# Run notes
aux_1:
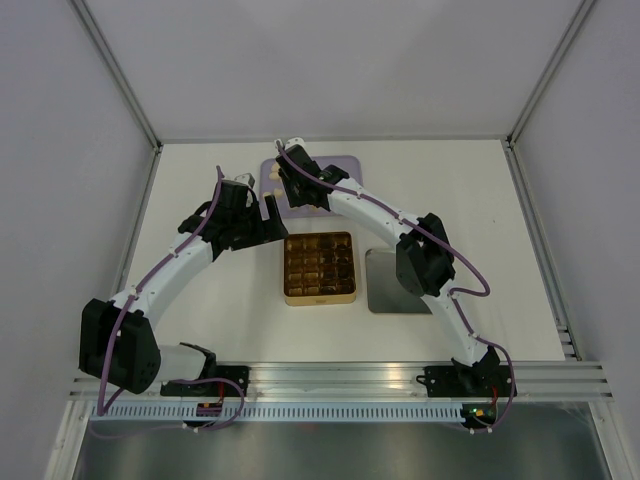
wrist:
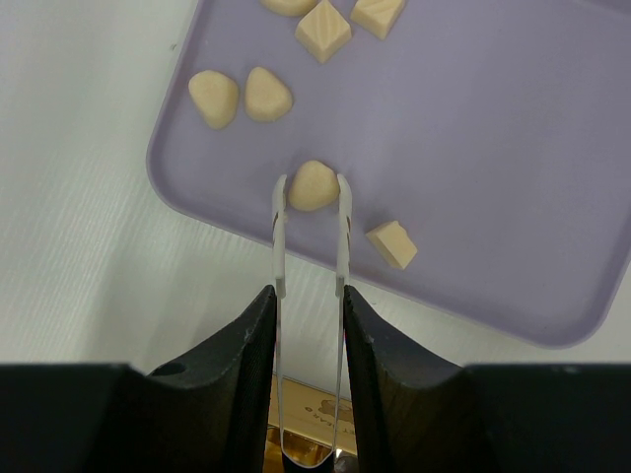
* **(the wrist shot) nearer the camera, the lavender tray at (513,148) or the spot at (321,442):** spot at (321,442)
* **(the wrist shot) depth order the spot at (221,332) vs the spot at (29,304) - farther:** spot at (29,304)
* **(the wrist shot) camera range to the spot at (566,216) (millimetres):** 249
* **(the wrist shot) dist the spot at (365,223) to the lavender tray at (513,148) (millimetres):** 107
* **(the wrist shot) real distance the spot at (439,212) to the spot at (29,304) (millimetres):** 283
